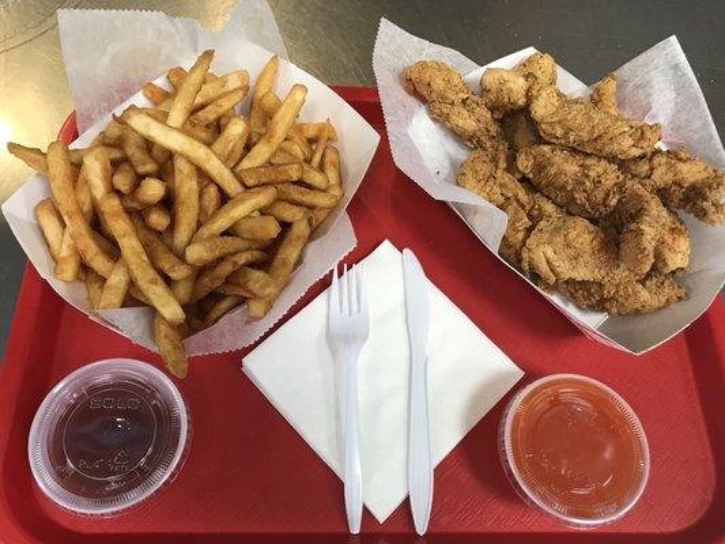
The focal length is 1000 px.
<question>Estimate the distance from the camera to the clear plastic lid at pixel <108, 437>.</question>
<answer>53.1 cm</answer>
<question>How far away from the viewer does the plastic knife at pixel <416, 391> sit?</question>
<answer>54.6 cm</answer>
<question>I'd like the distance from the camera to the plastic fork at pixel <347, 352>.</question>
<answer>55.5 cm</answer>
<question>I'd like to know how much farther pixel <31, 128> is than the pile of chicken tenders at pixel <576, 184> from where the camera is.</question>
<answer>11.2 cm</answer>
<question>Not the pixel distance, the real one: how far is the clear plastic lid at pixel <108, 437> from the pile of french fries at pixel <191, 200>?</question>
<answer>13.4 cm</answer>
